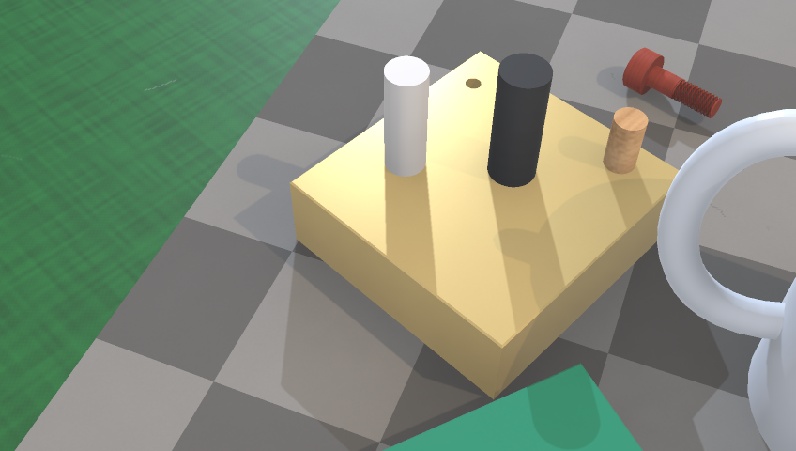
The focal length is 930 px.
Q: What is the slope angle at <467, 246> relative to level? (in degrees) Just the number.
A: 0
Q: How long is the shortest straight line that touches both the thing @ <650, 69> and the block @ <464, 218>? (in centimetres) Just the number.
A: 4.3
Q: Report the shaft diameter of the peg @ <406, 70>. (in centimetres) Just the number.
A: 1.2
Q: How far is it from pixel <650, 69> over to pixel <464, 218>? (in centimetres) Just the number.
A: 10.8
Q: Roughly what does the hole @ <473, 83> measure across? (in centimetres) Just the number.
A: 0.5
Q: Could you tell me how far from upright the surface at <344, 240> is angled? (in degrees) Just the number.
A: 0
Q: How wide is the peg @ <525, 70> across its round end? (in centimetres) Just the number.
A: 1.4
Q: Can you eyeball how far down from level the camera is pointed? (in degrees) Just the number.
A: 50
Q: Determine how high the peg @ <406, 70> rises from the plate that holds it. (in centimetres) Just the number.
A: 3.5
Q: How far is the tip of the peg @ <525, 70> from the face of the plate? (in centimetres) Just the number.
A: 3.8
